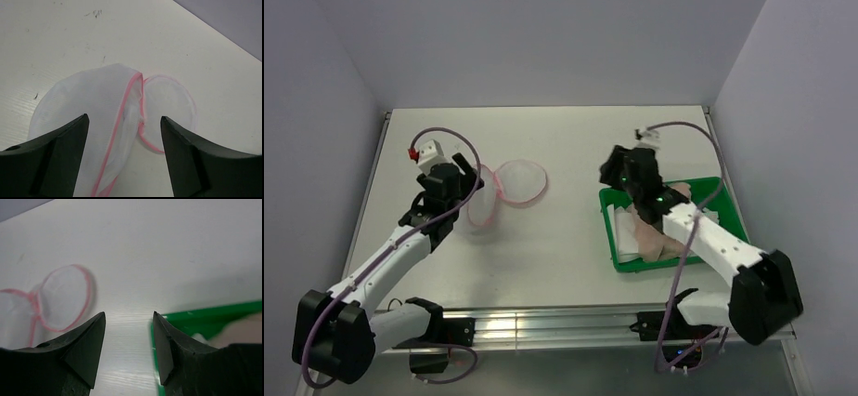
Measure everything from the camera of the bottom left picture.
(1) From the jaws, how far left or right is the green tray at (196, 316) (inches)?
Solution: Right 3.7 inches.
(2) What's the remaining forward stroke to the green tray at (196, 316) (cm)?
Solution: 4.6 centimeters.
